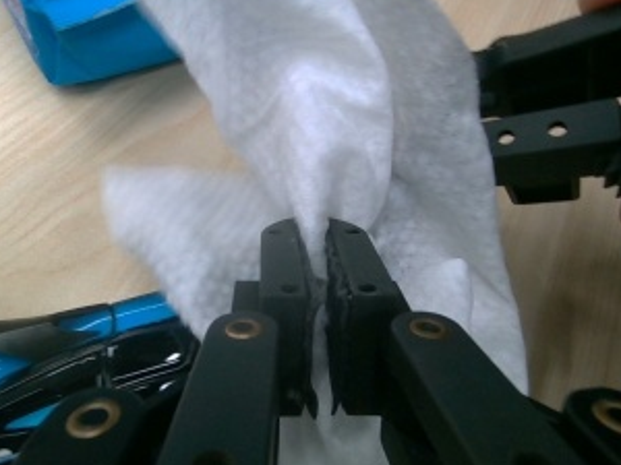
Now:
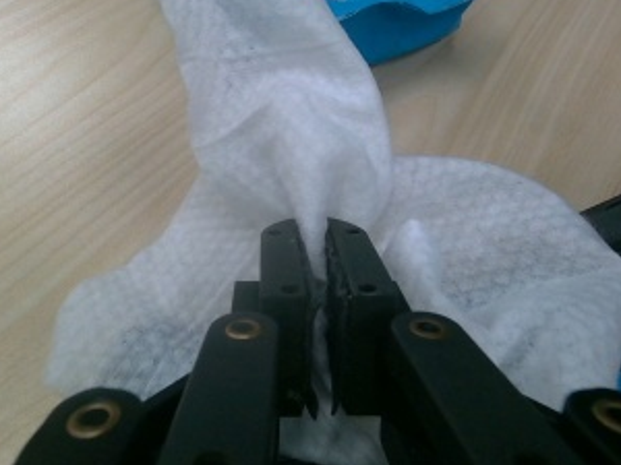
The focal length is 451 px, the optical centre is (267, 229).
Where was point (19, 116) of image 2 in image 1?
out of view
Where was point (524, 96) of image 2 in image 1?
hidden
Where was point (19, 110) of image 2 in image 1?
out of view
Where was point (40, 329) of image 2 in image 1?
out of view
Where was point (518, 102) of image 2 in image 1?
hidden
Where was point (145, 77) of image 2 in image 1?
out of view
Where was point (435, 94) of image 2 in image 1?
hidden
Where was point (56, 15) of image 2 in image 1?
out of view
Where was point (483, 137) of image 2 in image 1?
hidden
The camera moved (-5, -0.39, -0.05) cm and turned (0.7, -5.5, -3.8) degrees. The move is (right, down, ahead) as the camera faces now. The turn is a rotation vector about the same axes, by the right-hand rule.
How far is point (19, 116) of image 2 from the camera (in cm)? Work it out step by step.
Match in image 1: out of view, so can't triangulate
Depth by eye: about 17.5 cm
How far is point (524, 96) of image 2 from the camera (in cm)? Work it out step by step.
Match in image 1: hidden, so can't triangulate
Depth by eye: about 19.7 cm
